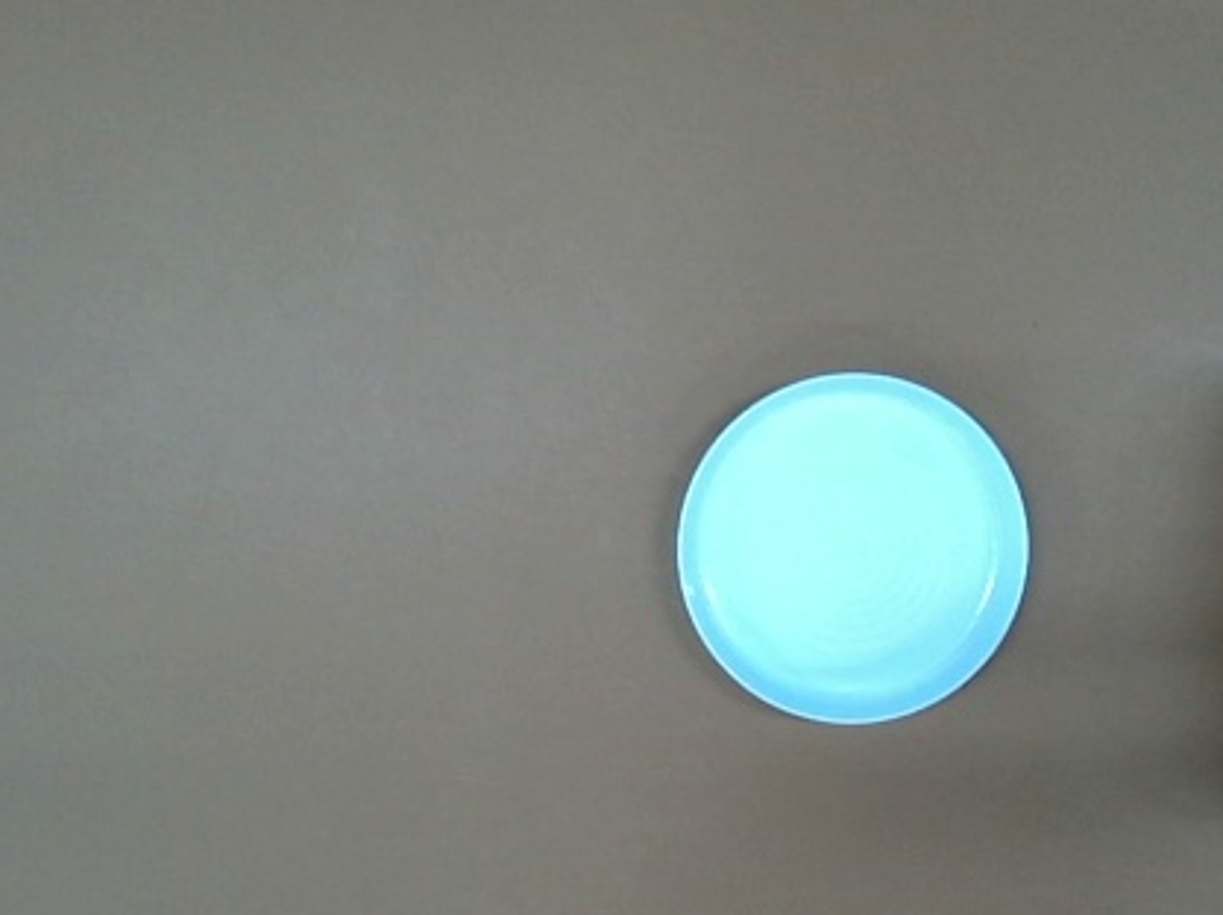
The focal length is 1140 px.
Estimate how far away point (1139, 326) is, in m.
0.615
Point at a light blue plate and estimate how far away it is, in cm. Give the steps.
Pixel: (851, 517)
Edges: (678, 548), (1027, 548)
Size in the image = 1027 − 678 = 349 px
Actual size ≈ 18.6 cm
Depth = focal length × actual size ÷ size in the image = 1140 × 18.6 ÷ 349 = 60.8 cm
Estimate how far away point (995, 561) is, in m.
0.612
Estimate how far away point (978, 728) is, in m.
0.632
